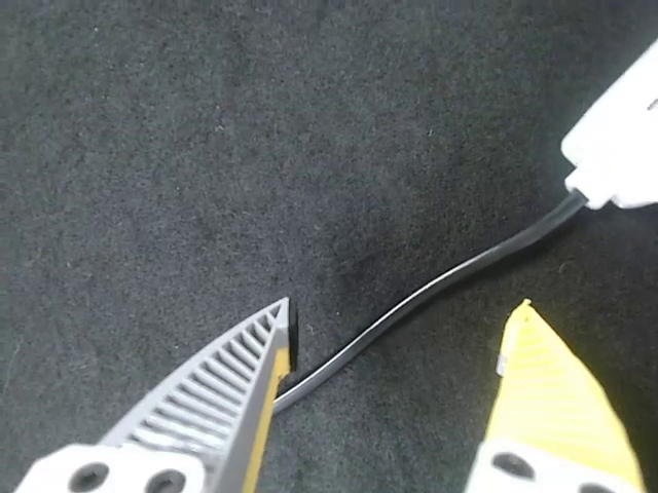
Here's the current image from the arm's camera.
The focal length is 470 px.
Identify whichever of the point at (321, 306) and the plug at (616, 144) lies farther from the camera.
Comparing the plug at (616, 144) and the point at (321, 306), the more distant object is the point at (321, 306).
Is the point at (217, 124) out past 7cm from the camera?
Yes.
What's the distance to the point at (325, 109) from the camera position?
Seen from the camera, the point at (325, 109) lies at a depth of 15cm.
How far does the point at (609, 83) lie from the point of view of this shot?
The distance from the camera to the point at (609, 83) is 14cm.
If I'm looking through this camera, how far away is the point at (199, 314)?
From the viewpoint of this photo, the point at (199, 314) is 15cm away.
